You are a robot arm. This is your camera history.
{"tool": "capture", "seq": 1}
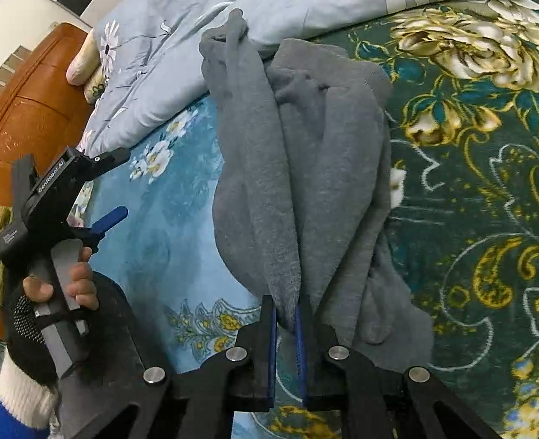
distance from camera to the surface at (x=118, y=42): 0.72 meters
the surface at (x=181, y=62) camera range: 0.50 meters
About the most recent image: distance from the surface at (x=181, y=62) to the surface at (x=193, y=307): 0.52 meters
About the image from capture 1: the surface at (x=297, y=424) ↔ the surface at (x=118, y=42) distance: 1.20 meters
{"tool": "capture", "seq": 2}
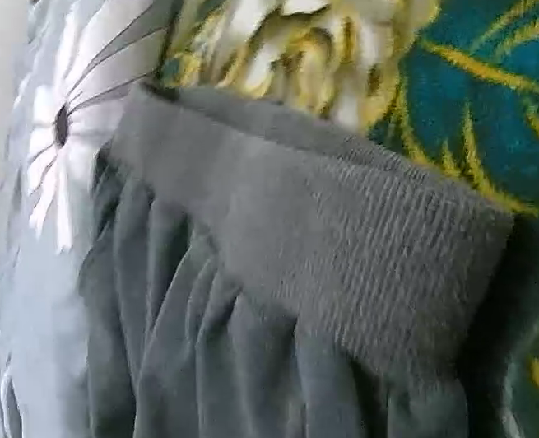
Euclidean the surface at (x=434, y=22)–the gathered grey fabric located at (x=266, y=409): 0.12 meters
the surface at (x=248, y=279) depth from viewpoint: 0.15 meters
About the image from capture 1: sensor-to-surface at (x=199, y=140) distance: 0.41 meters
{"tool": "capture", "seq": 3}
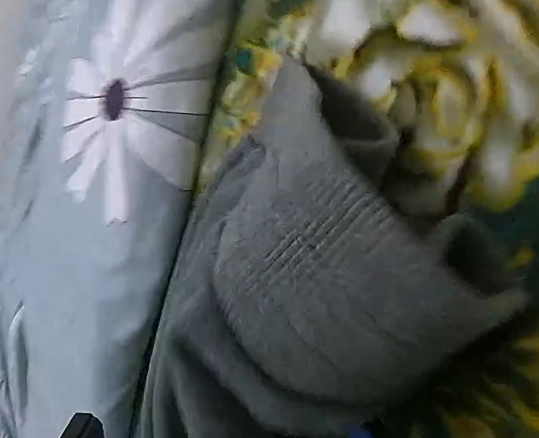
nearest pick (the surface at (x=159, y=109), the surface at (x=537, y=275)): the surface at (x=537, y=275)
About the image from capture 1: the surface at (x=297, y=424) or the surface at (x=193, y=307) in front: the surface at (x=297, y=424)
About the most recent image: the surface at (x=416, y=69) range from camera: 0.21 meters
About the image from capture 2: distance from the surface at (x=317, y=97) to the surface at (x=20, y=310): 0.52 meters
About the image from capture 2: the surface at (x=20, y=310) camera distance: 0.56 meters
